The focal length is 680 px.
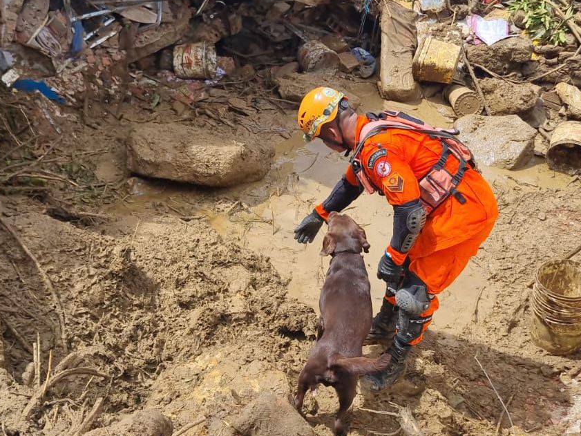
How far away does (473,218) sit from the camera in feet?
13.7

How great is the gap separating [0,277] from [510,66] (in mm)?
6904

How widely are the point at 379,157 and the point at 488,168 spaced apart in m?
3.92

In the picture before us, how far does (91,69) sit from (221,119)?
1563 millimetres

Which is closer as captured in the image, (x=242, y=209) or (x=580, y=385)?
(x=580, y=385)

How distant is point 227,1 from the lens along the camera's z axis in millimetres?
8974

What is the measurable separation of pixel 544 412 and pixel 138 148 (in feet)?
13.0

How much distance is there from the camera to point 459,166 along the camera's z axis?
4.19m

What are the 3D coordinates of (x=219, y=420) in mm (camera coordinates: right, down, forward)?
(-372, 1053, 3507)

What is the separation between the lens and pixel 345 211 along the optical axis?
669 centimetres

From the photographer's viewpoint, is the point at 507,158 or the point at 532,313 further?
the point at 507,158

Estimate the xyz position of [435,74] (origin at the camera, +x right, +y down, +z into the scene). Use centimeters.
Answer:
(171, -171, 850)

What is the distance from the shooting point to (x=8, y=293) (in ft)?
14.2

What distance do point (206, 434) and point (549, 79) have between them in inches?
278

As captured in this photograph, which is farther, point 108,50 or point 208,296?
point 108,50

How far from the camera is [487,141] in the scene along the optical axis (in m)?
7.69

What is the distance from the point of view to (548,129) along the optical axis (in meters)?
8.26

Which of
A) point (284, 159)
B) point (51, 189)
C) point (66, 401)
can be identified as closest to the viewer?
point (66, 401)

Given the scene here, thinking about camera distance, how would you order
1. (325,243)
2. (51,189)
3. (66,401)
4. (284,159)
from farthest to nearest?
(284,159)
(51,189)
(325,243)
(66,401)

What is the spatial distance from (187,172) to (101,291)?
2.02 m

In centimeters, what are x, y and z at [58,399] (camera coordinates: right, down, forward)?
(-130, 102, 366)

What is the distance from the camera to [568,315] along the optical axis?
4.93 metres

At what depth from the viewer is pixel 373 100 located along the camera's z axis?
338 inches
